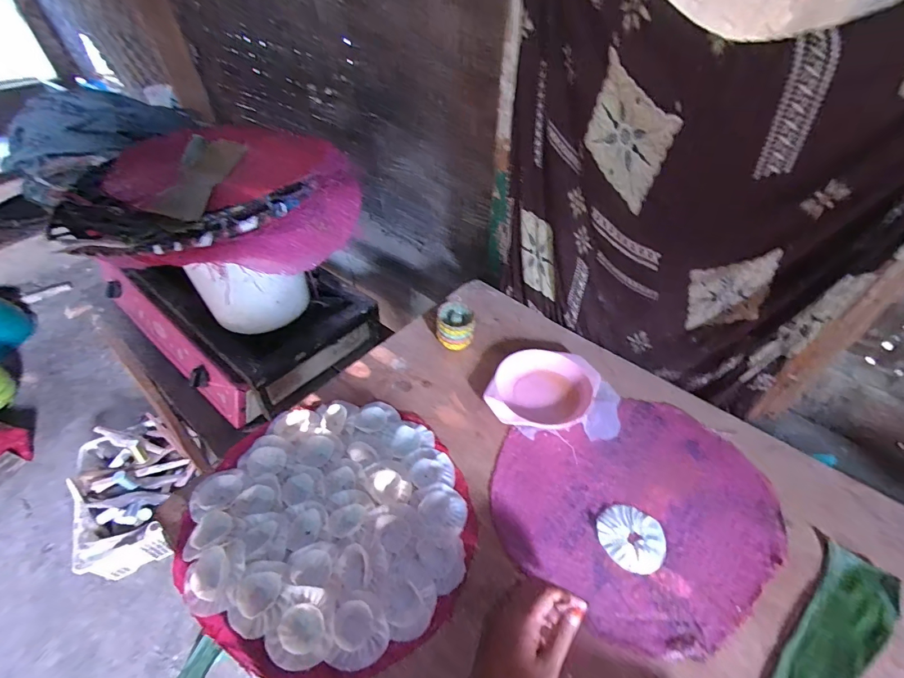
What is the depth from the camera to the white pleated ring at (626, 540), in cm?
52.4
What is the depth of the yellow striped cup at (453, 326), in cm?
72.8
